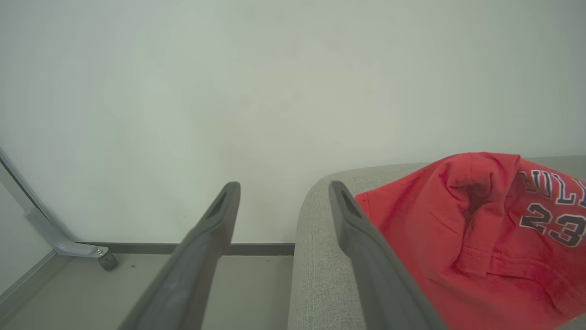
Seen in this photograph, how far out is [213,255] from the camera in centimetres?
8.1

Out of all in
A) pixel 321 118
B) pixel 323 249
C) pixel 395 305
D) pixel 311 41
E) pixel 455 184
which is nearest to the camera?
pixel 395 305

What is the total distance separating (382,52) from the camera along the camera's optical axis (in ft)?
1.268

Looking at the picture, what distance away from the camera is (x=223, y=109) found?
1.574ft

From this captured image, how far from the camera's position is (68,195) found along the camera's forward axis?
0.687 metres

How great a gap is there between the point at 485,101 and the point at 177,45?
1.903 feet

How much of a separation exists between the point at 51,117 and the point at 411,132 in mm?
847

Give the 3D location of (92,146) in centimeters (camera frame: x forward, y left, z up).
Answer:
(57.4, 51.9, 9.5)

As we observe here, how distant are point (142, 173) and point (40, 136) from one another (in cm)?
29.1

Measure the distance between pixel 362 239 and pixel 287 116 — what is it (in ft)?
1.381

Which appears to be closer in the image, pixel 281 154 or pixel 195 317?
pixel 195 317

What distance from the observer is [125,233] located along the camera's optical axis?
2.471 feet

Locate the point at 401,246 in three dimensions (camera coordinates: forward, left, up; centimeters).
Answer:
(21.5, -10.4, -6.0)

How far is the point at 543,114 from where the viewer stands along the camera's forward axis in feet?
1.292

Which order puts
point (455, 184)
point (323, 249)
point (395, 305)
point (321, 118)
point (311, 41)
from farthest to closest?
point (321, 118) > point (311, 41) > point (323, 249) > point (455, 184) > point (395, 305)

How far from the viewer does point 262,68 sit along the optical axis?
0.425 metres

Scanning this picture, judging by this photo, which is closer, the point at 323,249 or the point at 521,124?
the point at 323,249

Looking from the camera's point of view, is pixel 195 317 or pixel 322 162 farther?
pixel 322 162

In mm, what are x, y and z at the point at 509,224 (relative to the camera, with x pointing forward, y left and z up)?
(188, -186, -36)

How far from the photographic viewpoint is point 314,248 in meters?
0.313

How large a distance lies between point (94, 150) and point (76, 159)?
0.266 ft

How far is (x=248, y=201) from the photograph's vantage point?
0.608 metres

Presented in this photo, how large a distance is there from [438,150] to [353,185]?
21.0cm
